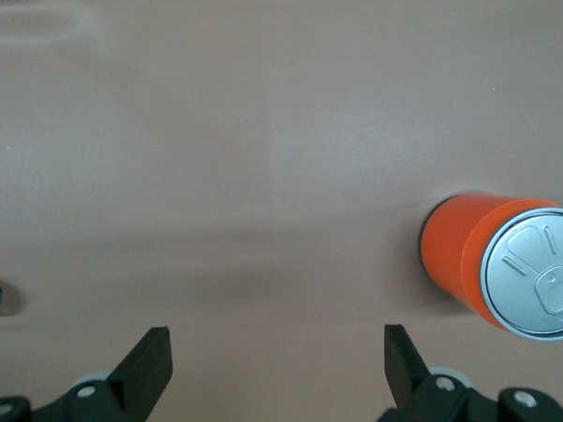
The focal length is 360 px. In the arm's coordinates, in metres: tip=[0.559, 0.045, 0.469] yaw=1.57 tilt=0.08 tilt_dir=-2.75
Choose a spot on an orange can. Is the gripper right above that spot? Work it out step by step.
Orange can: at (515, 257)
Spot straight below the gripper: (301, 221)
Error right in the image: about 0.263 m
Error up in the image: about -0.026 m
Image right, in the arm's axes = (cos(yaw), sin(yaw)) = (cos(1.57), sin(1.57)) = (0.001, 1.000)
Image up, in the arm's axes = (-sin(yaw), cos(yaw)) = (-1.000, 0.001)
Move = error right * image right + error up * image up = 0.263 * (0.001, 1.000) + (-0.026) * (-1.000, 0.001) = (0.026, 0.263) m
New position = tip + move = (0.559, 0.045) + (0.026, 0.263) = (0.585, 0.308) m
Distance to move = sqrt(0.026^2 + 0.263^2) = 0.264 m
Lined up (within 0.02 m)? 0.264 >= 0.02, so no
